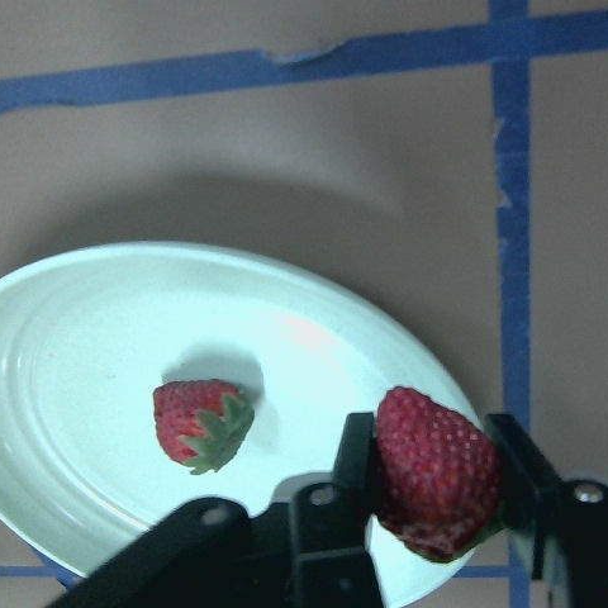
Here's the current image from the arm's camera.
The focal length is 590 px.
Tell me how far into the scene the strawberry at x=438, y=462 sits, measured from the camera. ~125mm
I'm about to grab the strawberry at x=438, y=462. How wide is it? ~27mm
